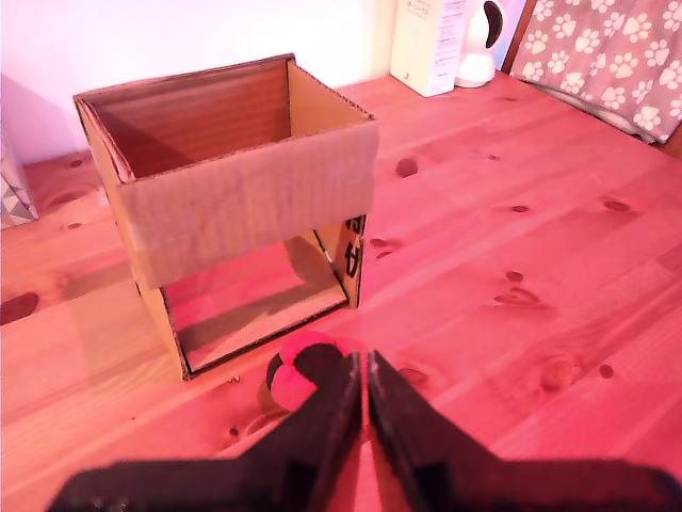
- how far away is the surface at (x=458, y=58) from the camera in this shot
Use cm. Reply in plain English.
- I'd estimate 68.0 cm.
- Range to the surface at (x=184, y=259), in cm? Reply in plain English.
- It's roughly 27.5 cm from the lens.
- How far does the point at (x=245, y=202) lie from the point of view of this shot, in cm? Reply in plain English.
- I'd estimate 27.5 cm.
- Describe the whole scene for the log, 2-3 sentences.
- A knotty wooden surface under a strong pink-red tint holds a cardboard box with an open top and an opening low on its front. A small round object with dark patches sits in front of it, near the gripper's dark fingers. At the back there's a white carton, a white item with a dark oval, and a cloth with a paw-print pattern.
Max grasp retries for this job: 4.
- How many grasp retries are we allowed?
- 4 retries
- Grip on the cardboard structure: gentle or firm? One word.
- Gentle
- Is the footbag at (x=299, y=371) less than 55 cm out from the lens? (yes/no)
- yes
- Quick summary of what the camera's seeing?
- A dark gripper is pointed at a small round patterned object on a wooden surface, next to an open cardboard box.
